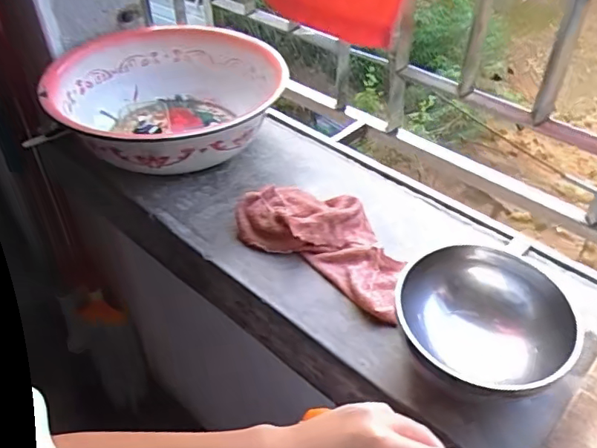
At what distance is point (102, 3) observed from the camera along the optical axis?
0.828m

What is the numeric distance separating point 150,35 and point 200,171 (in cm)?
26.2

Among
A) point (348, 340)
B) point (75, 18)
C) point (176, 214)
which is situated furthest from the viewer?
point (75, 18)

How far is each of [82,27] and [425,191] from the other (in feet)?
1.873

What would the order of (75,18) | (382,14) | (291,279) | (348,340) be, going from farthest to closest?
(75,18), (291,279), (348,340), (382,14)

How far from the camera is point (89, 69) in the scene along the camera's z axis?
2.664 ft

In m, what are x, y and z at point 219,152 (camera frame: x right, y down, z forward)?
(-0.106, -0.096, 0.714)

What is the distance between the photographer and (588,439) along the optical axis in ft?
1.489

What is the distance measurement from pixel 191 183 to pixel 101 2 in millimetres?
335

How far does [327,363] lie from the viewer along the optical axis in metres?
0.554

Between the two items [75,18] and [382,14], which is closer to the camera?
[382,14]

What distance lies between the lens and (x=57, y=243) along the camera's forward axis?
1.102 m

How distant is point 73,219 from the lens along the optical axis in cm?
101.9

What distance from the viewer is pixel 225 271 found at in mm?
627

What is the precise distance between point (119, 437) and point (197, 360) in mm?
872

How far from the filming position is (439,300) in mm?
525

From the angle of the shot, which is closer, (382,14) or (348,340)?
(382,14)

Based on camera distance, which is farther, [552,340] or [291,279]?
[291,279]

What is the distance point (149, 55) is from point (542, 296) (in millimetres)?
696

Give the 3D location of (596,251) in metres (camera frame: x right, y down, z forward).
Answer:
(0.384, 0.036, 0.690)

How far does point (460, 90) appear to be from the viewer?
0.735 metres

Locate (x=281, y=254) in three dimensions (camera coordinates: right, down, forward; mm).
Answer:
(-20, 36, 641)

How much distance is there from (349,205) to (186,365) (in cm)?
75.9
